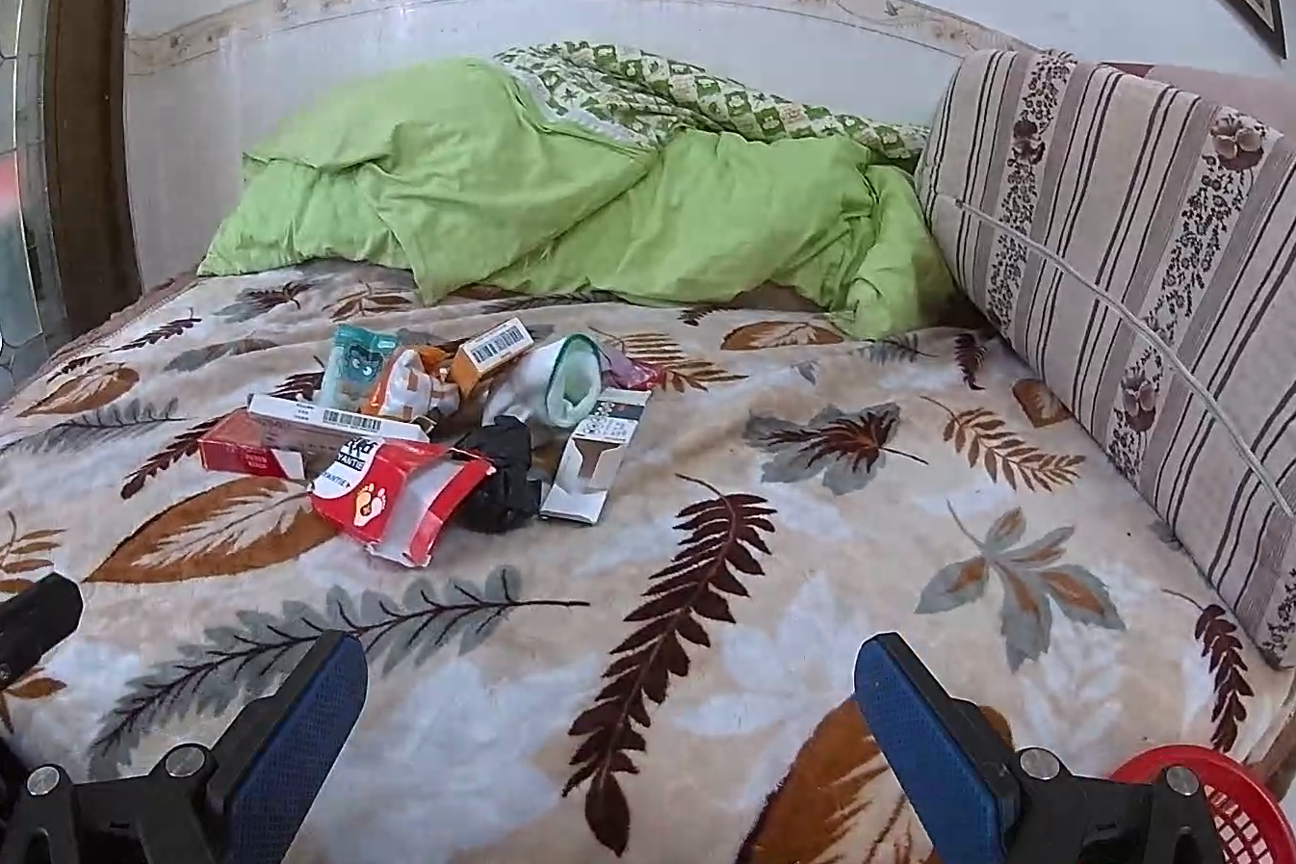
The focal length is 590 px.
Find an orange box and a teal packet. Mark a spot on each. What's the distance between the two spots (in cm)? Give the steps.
Orange box: pixel (493, 353), depth ~ 36.2 cm
Teal packet: pixel (353, 366), depth ~ 40.6 cm
Difference across the image ~ 11.7 cm
Depth difference = 40.6 - 36.2 = 4.4 cm
Straight-line distance = sqrt(difference across the image**2 + depth difference**2) = sqrt(11.7**2 + 4.4**2) = 12.5 cm
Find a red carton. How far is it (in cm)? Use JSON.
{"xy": [247, 453], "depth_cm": 34.2}
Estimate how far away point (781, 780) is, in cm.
20.0
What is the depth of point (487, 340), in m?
0.362
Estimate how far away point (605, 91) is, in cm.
76.1
